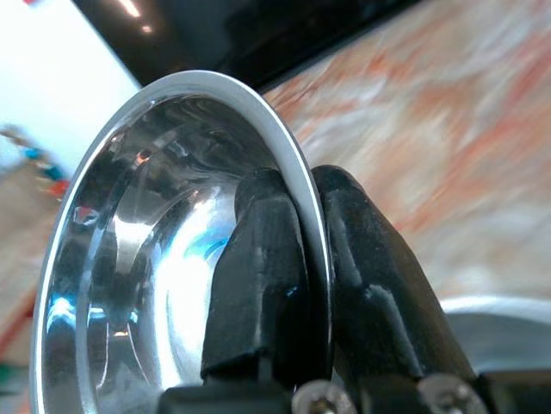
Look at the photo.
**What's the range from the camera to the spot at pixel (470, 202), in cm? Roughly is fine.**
Its depth is about 25 cm.

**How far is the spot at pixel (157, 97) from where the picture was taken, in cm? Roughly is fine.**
That's 13 cm.

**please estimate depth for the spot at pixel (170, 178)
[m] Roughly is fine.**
Maybe 0.15 m.

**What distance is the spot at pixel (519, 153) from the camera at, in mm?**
It's about 262 mm away.

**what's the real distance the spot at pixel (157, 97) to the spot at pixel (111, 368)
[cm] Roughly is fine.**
11 cm

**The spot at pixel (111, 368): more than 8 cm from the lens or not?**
Yes.

